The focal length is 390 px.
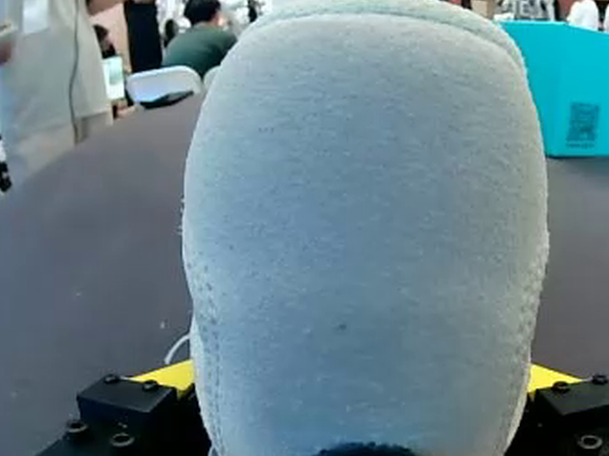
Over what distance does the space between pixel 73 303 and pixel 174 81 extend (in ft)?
5.316

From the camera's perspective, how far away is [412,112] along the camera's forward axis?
0.050m

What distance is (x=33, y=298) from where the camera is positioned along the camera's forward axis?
0.649 ft

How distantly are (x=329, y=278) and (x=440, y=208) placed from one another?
0.060 feet

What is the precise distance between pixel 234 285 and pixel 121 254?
21.2 cm

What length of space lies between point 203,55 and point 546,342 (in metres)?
1.892

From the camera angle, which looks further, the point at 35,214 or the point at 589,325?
the point at 35,214

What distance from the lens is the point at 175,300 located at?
0.192 metres

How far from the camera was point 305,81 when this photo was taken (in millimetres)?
53

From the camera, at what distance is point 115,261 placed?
23.0 cm

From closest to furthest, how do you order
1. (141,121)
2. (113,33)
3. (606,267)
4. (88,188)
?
(606,267), (88,188), (141,121), (113,33)

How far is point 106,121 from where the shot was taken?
34.82 inches

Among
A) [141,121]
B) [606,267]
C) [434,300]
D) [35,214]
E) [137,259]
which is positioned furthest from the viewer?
[141,121]

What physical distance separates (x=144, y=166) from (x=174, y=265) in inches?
8.64

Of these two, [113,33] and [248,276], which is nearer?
[248,276]

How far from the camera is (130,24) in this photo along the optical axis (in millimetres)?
2137

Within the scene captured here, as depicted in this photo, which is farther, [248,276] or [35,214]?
[35,214]

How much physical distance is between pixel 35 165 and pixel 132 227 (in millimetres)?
756

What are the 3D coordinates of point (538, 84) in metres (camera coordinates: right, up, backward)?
(0.246, 0.155, -0.334)

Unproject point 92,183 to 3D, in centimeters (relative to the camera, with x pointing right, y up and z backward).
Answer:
(-23.4, 4.6, -37.4)

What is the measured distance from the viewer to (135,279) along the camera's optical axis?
211 millimetres

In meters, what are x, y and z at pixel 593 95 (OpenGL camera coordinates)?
(0.290, 0.136, -0.292)

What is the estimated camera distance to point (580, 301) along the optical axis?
0.154m
